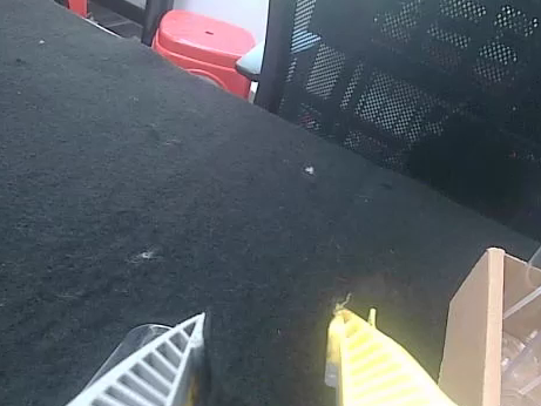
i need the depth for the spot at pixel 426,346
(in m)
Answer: It's roughly 0.28 m from the lens.
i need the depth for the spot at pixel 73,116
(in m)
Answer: It's roughly 0.34 m from the lens.
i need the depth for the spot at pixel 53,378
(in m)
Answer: It's roughly 0.21 m from the lens.
